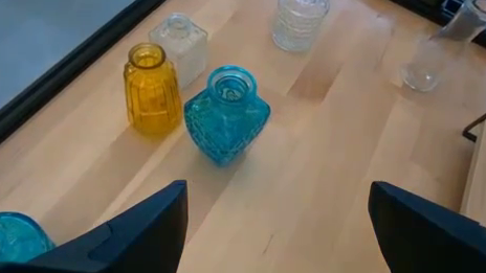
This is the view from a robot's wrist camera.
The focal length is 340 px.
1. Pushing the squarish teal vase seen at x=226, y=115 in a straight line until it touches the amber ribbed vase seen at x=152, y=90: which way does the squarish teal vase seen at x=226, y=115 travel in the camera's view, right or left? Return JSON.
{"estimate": "left"}
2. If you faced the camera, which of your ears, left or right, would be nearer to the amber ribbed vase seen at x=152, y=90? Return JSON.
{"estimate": "right"}
